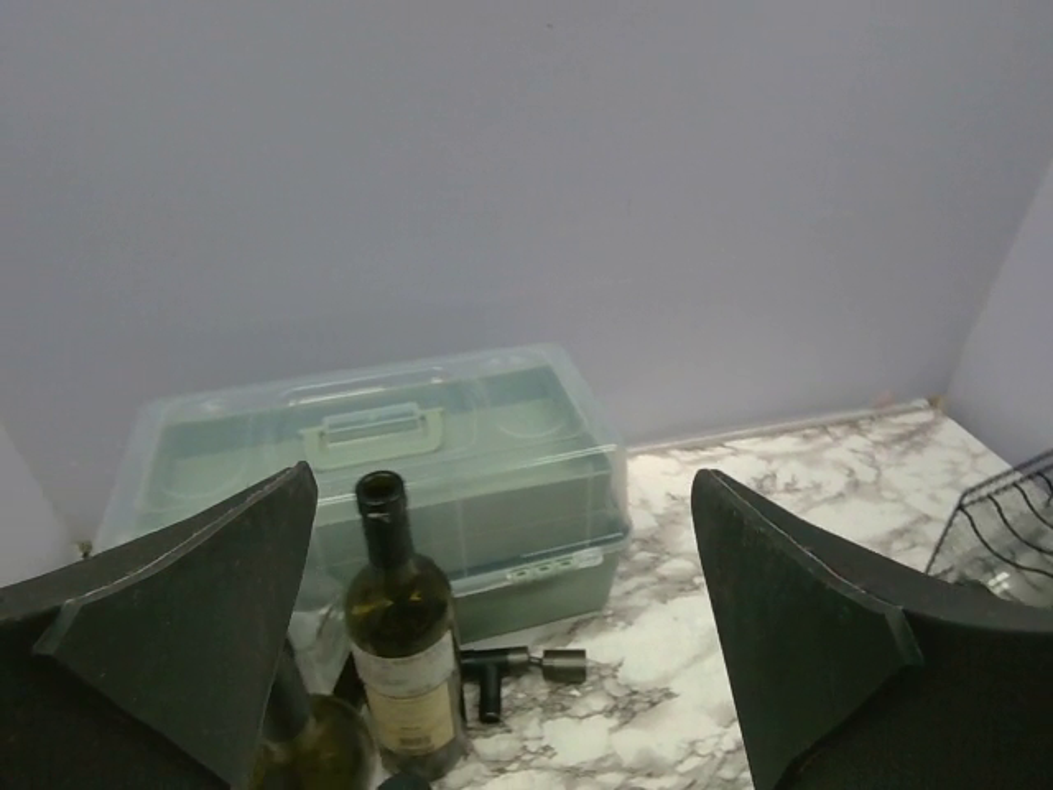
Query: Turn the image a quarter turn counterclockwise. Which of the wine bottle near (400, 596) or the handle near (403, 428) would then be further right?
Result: the wine bottle
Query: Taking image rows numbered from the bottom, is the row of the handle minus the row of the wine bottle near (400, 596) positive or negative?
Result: positive
